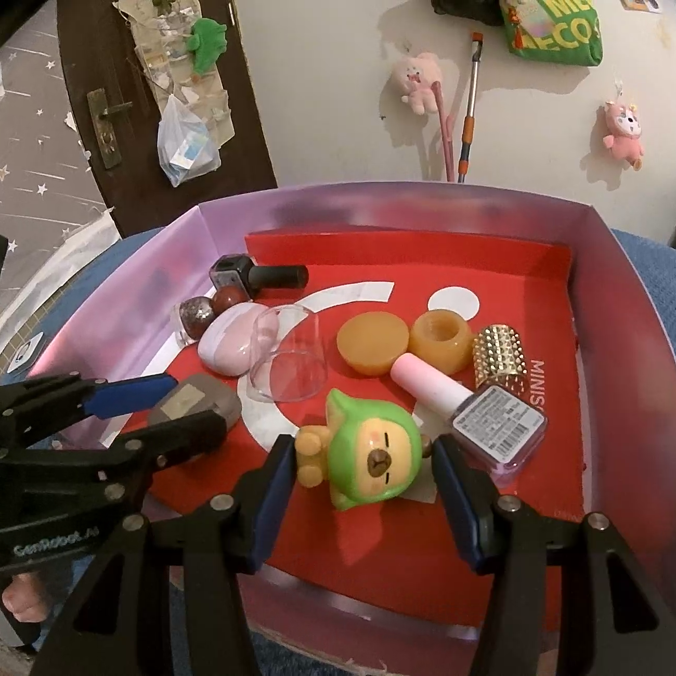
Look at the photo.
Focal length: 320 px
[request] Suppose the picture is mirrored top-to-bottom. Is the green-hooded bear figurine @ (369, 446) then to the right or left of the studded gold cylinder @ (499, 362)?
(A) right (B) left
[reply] B
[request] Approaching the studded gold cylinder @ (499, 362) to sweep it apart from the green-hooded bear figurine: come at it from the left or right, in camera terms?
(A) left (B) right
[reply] A
